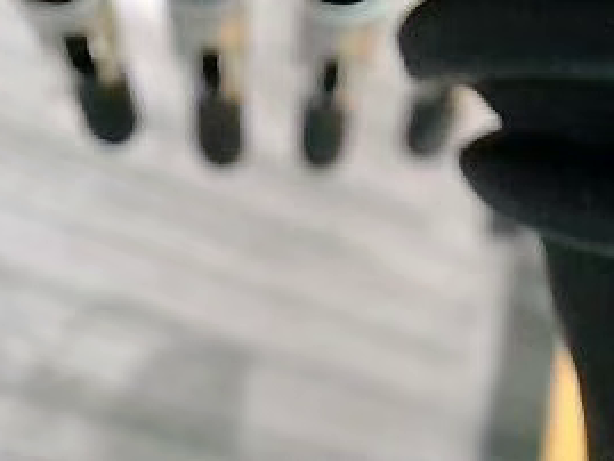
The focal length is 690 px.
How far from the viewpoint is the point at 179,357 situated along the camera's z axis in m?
0.610

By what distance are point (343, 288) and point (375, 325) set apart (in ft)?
0.160

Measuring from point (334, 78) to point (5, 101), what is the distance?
0.550 m

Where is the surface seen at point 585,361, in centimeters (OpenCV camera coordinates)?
(3.2, 1.5, 8.2)

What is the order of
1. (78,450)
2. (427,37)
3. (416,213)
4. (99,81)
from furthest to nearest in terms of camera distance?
(416,213)
(78,450)
(99,81)
(427,37)

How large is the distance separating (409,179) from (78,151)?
1.151 feet

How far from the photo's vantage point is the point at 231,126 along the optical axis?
204 millimetres

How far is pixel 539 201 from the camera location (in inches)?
2.89

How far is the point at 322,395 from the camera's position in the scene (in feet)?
2.136

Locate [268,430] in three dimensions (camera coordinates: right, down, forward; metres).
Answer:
(-0.035, 0.185, 0.620)

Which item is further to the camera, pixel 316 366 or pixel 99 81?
pixel 316 366

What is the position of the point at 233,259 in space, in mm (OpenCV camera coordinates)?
(-70, 29, 662)

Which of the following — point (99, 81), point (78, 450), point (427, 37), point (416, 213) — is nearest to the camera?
point (427, 37)

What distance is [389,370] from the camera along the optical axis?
68.5 centimetres

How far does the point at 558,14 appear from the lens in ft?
0.207

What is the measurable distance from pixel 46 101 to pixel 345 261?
1.078 feet

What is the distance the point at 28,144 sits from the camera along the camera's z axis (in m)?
0.620

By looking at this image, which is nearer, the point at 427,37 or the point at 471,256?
the point at 427,37

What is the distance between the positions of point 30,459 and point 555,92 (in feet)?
1.857

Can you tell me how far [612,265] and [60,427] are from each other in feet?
1.839

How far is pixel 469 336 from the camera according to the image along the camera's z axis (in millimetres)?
734

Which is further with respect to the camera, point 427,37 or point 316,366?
point 316,366

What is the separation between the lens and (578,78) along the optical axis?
67 mm
